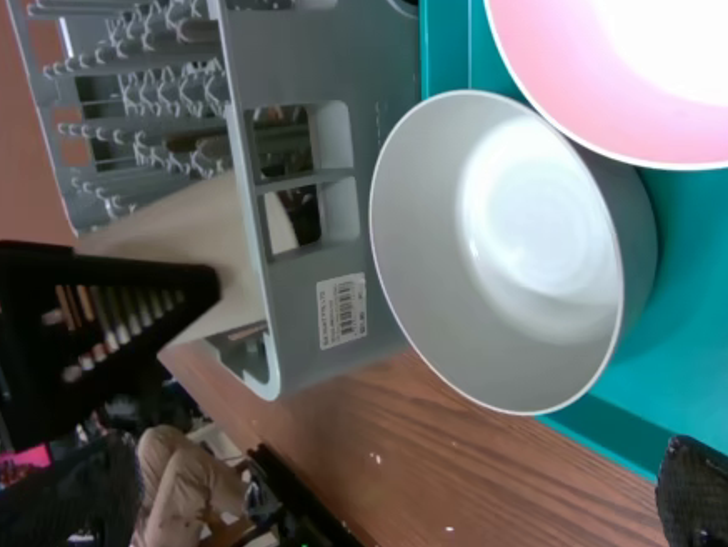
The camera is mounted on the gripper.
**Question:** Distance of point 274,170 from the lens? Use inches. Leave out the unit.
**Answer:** 8.9

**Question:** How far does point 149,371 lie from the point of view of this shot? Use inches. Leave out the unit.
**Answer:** 8.6

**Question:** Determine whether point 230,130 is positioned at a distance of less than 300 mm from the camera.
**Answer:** Yes.

